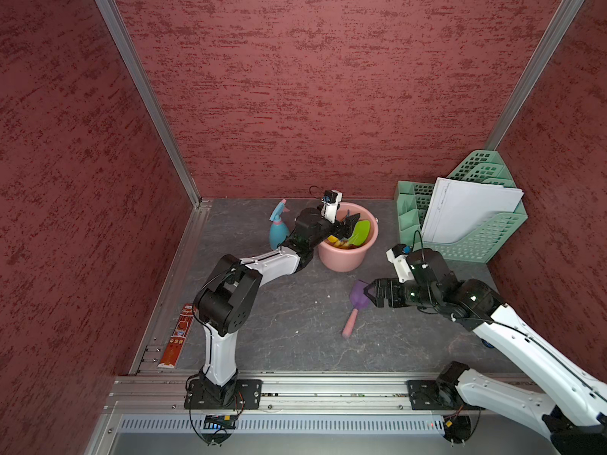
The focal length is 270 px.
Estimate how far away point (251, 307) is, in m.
0.549
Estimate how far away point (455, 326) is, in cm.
88.9
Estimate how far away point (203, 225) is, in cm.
117.4
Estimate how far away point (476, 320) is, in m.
0.472
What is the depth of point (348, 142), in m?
1.037
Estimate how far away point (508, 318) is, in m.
0.465
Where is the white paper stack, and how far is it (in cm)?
(452, 209), 92.5 cm
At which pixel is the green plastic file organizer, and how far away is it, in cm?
(470, 216), 93.3 cm
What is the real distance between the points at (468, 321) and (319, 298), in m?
0.526
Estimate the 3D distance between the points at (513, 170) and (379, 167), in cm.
45.9
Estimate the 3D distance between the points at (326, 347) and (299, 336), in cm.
8.8
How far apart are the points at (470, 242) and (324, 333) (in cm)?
58.9
